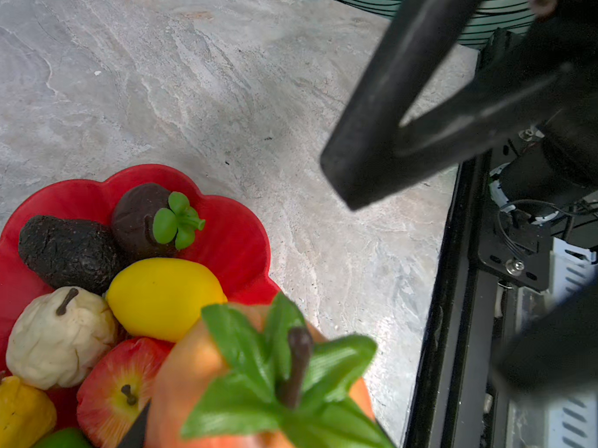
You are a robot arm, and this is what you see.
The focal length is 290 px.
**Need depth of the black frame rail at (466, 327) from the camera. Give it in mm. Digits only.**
285

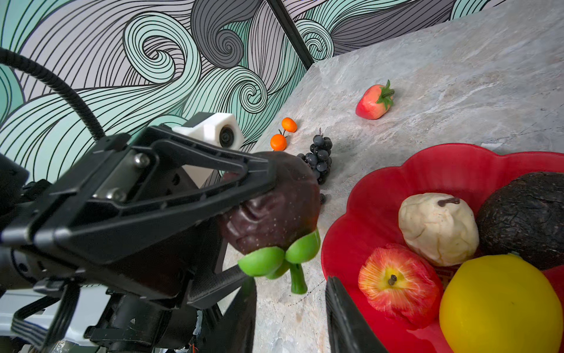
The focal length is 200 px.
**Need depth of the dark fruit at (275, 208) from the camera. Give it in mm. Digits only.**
89

